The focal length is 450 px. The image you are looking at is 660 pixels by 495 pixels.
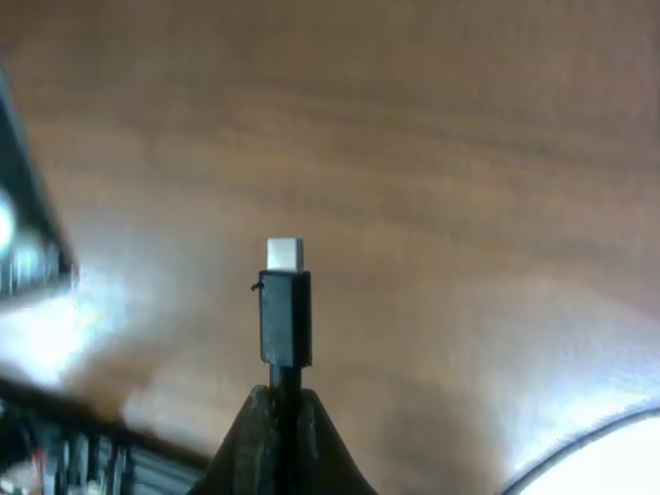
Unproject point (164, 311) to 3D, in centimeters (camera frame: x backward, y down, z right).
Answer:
(-43.0, 6.3, -16.5)

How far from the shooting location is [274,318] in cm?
9.4

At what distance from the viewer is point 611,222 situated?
33.7 centimetres

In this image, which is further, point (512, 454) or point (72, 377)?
point (72, 377)

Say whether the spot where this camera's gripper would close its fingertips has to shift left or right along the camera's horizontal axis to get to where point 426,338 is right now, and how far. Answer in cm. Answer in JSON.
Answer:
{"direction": "right", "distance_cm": 8.7}

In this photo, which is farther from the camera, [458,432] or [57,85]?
[57,85]

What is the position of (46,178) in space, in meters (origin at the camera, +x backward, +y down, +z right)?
(-0.446, -0.074, -0.302)

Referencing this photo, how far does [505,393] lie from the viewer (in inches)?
14.52

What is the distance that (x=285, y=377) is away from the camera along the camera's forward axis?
0.302 feet

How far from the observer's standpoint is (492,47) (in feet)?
1.113

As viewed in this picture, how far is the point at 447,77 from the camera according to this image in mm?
348

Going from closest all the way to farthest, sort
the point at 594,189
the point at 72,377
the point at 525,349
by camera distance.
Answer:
the point at 594,189
the point at 525,349
the point at 72,377

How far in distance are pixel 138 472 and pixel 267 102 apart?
0.386 metres

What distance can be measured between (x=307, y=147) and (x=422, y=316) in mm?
170

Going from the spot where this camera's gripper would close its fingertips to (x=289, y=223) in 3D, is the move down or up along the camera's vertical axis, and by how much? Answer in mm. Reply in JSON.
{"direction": "up", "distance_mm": 56}

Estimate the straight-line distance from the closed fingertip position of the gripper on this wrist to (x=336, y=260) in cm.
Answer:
29.1

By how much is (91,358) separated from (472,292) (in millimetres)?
390

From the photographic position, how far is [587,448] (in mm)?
362

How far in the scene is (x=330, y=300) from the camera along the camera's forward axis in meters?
0.390

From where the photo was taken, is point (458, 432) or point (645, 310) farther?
point (458, 432)

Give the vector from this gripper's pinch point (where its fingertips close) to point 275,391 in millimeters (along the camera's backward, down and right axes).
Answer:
(6, -6, -2)

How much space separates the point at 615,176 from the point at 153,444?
0.479 metres

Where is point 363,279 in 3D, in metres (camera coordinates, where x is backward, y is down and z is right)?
(-0.381, 0.027, 0.027)

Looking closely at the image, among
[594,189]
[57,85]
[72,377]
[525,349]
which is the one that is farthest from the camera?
[72,377]

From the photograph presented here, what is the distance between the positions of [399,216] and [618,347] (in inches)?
7.31

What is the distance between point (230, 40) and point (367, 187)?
178 mm

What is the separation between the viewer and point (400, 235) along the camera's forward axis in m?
0.370
